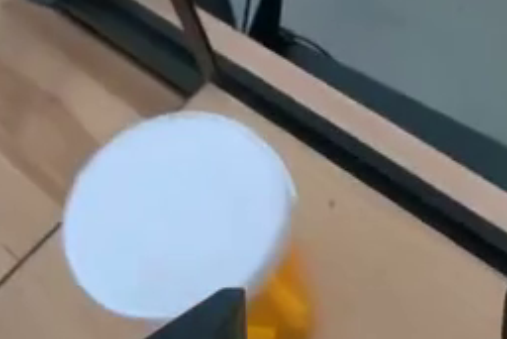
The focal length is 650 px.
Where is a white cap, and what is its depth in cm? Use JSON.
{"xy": [183, 191], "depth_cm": 12.9}
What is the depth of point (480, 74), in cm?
130.3
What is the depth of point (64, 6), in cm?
29.9
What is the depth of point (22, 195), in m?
0.271
